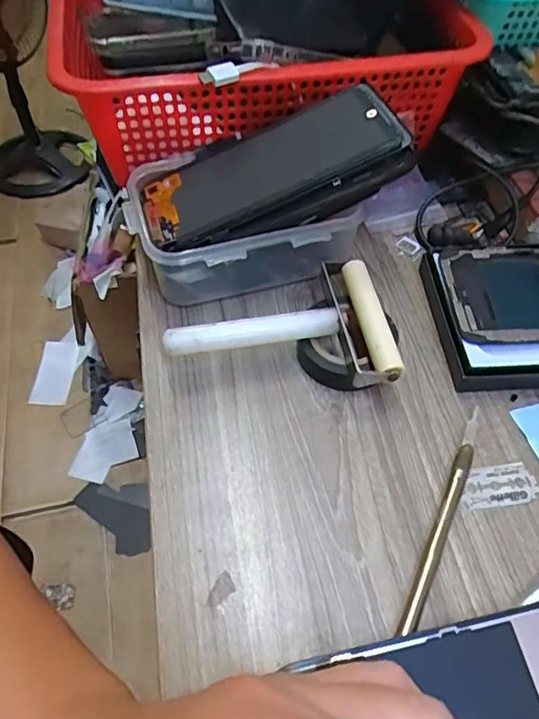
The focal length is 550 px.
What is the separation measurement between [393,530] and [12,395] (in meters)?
1.119

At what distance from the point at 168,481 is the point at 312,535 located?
7.8 cm

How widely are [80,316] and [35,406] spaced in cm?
27.3

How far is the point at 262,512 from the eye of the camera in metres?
0.274

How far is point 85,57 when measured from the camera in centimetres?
38.5

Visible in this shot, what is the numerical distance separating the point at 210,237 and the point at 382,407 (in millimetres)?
137

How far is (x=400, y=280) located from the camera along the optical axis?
365mm

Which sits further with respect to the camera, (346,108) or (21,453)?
(21,453)

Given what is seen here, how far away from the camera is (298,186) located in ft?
1.005

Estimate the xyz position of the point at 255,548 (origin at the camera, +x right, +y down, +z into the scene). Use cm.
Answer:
(-0.7, 9.1, 26.4)

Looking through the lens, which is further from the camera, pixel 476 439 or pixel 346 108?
pixel 346 108

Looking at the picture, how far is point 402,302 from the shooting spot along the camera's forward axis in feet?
1.164

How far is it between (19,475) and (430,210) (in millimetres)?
1020

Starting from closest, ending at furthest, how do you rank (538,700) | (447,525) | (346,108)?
1. (538,700)
2. (447,525)
3. (346,108)

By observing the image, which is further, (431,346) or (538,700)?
(431,346)

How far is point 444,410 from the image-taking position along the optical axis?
1.015ft

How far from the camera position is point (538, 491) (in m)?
0.281

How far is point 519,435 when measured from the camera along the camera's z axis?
0.301 metres

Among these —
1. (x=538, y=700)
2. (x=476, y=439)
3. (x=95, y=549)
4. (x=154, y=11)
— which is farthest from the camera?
(x=95, y=549)

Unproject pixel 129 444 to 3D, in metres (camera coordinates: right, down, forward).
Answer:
(-0.279, 0.169, 1.093)

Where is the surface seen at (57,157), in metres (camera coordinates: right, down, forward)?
(-0.583, -0.556, 1.512)

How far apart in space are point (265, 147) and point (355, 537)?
0.762 feet

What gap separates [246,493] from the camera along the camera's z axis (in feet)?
0.920
